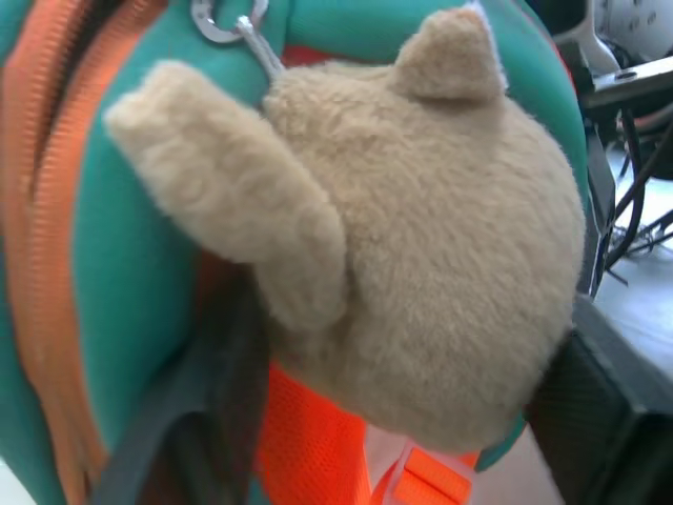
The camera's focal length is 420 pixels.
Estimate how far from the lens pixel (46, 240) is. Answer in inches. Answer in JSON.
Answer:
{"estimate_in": 3}
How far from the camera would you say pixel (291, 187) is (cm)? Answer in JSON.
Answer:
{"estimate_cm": 6}
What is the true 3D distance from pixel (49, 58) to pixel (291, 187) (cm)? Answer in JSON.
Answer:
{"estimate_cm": 5}
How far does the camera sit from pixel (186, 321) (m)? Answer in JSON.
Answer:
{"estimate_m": 0.07}
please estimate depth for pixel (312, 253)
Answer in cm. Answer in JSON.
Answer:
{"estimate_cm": 6}
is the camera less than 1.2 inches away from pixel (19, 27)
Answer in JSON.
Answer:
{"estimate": false}
